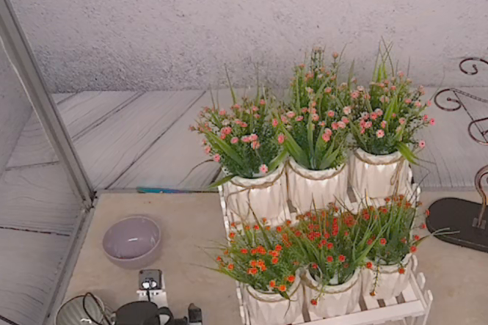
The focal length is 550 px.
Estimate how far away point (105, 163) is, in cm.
121.4
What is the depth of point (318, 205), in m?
0.782
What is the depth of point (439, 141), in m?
1.175
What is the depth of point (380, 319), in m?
0.865
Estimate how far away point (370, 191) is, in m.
0.828
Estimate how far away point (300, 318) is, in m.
0.872
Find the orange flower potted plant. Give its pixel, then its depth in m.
(264, 257), 0.758 m
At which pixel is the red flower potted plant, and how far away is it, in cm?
(387, 267), 83.2 cm
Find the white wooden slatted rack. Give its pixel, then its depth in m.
(408, 311), 0.880 m
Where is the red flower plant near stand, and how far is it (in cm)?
(329, 245), 76.6 cm
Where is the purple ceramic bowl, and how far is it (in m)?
(131, 243), 1.116 m
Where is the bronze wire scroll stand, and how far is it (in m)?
(465, 224), 1.141 m
